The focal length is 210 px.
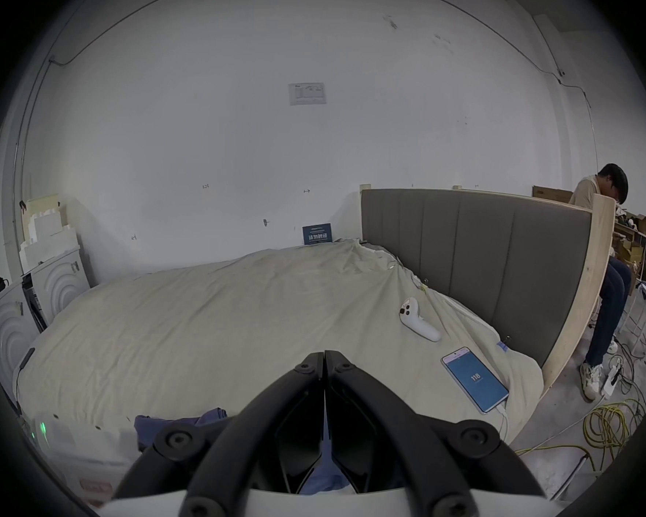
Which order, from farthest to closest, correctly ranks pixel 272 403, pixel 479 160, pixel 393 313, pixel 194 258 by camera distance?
1. pixel 479 160
2. pixel 194 258
3. pixel 393 313
4. pixel 272 403

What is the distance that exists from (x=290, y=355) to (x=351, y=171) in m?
1.140

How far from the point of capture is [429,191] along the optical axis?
22.18 inches

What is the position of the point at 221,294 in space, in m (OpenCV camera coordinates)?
(-0.381, 0.132, 0.716)

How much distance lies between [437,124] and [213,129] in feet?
5.075

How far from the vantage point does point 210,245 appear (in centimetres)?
119.9

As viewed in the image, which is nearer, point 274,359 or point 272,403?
point 272,403

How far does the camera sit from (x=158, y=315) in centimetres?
57.6

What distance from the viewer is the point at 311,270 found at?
0.831 meters

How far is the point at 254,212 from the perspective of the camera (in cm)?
119.9

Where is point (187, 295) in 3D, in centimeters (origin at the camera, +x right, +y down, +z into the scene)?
(-55.4, 14.8, 72.6)

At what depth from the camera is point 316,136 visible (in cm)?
112.8

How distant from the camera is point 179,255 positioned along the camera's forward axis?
3.848 feet

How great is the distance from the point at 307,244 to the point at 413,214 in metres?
0.780

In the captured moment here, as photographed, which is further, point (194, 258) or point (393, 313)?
point (194, 258)

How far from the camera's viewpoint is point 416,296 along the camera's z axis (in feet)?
1.795

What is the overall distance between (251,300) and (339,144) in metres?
1.043

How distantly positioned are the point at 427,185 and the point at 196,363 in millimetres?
1630

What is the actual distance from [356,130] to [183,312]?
132.9 centimetres

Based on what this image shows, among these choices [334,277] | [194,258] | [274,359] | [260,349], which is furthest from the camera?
[194,258]

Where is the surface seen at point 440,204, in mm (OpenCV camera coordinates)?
(325, -151, 508)

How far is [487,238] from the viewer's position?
1.168 ft

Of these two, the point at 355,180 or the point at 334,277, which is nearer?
the point at 334,277
